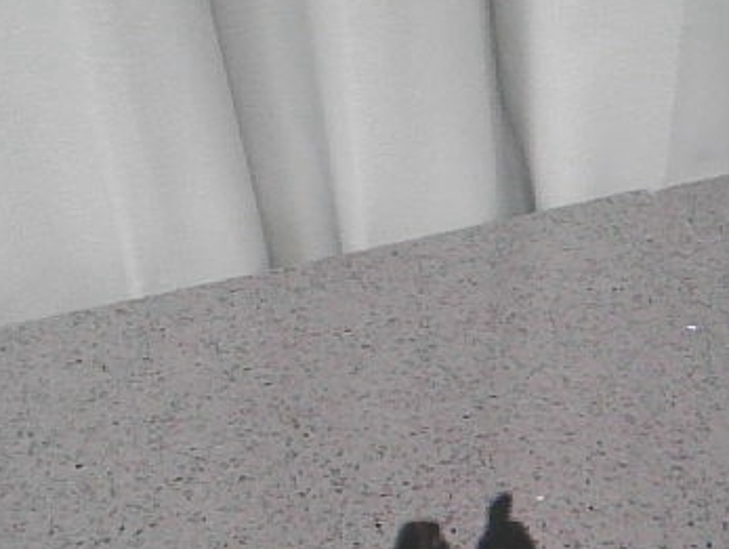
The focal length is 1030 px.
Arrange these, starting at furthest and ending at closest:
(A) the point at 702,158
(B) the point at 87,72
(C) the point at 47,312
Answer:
(A) the point at 702,158 > (C) the point at 47,312 > (B) the point at 87,72

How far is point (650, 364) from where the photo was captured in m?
0.46

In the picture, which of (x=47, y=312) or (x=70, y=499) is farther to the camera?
(x=47, y=312)

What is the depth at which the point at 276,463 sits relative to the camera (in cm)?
42.6

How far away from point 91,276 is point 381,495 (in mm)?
206

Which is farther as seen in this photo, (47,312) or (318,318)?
(47,312)

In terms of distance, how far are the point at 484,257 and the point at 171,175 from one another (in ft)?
0.53

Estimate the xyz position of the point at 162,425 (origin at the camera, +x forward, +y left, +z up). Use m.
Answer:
(0.450, 0.085, -0.064)

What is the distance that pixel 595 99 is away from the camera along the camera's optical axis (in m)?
0.55

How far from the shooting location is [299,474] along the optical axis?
421mm

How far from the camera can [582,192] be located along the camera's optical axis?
0.58m

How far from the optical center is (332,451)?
429 millimetres

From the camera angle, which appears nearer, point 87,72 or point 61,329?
point 87,72

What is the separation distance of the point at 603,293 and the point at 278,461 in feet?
0.61

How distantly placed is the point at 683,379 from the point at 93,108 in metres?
0.28

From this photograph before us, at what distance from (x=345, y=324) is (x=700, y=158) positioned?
237mm

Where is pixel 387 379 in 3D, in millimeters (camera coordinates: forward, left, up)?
(464, -10, -47)

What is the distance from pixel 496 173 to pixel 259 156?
5.12 inches

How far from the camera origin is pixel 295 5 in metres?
0.50

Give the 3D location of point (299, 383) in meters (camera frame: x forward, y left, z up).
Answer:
(0.467, 0.029, -0.049)

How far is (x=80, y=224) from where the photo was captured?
1.695ft

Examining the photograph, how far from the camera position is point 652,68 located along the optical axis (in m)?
0.54

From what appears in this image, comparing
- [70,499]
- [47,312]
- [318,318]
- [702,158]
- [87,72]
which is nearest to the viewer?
[70,499]
